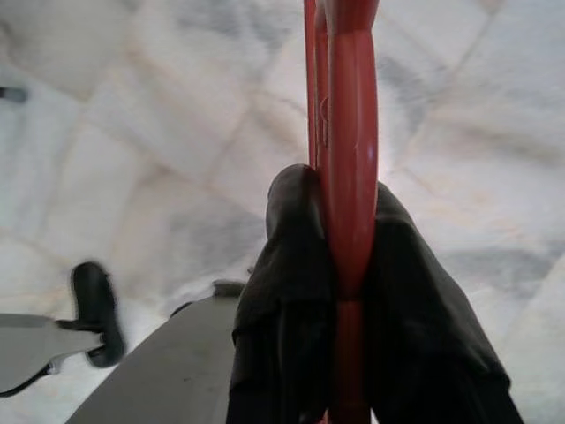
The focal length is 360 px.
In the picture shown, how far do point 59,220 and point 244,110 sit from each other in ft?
1.248

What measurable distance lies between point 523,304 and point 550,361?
107 mm

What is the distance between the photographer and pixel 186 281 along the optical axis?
627 mm

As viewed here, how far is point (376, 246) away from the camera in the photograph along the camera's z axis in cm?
6.5

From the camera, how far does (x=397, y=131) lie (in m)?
0.612

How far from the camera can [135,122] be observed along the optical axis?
623 millimetres

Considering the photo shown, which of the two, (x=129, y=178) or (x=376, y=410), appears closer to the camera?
(x=376, y=410)

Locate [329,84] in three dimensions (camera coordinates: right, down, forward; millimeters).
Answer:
(8, -22, 63)

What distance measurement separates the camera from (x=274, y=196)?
0.082 m

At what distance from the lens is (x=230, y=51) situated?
62.0 centimetres

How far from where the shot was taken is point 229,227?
24.43 inches

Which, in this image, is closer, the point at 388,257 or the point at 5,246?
the point at 388,257

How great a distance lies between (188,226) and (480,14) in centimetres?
61.4

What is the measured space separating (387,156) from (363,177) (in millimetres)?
580

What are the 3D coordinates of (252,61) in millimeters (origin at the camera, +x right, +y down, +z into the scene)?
(-55, -254, 619)

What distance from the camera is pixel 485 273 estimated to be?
0.619 metres
